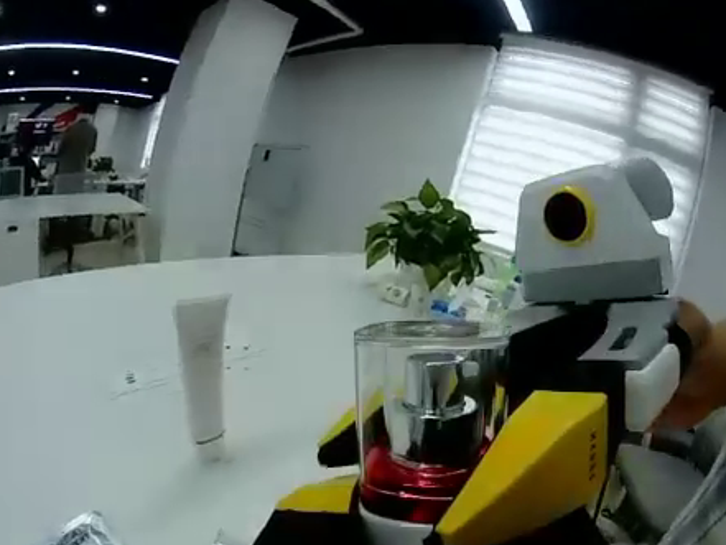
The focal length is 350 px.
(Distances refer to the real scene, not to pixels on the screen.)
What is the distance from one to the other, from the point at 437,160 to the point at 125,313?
2.319 m

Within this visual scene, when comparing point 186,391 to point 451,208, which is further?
point 451,208

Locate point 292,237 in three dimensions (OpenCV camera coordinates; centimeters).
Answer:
(-67.5, -33.4, 325.7)

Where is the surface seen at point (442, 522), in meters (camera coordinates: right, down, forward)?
(0.015, 0.052, 0.057)

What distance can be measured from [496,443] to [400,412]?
24 mm

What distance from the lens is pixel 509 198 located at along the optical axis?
2.169 meters

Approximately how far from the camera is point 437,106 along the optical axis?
8.033 ft

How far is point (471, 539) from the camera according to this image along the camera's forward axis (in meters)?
0.054

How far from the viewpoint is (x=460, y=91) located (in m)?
2.339

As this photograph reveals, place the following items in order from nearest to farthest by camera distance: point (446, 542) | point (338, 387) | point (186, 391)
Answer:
point (446, 542)
point (186, 391)
point (338, 387)

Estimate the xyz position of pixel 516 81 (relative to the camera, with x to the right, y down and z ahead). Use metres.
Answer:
(1.030, -1.440, 2.087)

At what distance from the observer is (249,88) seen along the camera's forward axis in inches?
94.17

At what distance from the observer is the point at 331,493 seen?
88mm

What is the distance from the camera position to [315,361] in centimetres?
59.6

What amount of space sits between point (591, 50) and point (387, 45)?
5.696ft

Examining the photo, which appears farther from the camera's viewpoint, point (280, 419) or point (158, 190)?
point (158, 190)

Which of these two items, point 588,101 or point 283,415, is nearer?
point 283,415

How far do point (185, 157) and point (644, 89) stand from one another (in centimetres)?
321.9

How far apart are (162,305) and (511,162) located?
2218 mm

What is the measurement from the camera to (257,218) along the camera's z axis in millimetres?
3418

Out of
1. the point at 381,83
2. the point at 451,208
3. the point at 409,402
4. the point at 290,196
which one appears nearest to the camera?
the point at 409,402

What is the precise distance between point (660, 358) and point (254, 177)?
3723 millimetres

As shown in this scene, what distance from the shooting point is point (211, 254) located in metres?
2.636
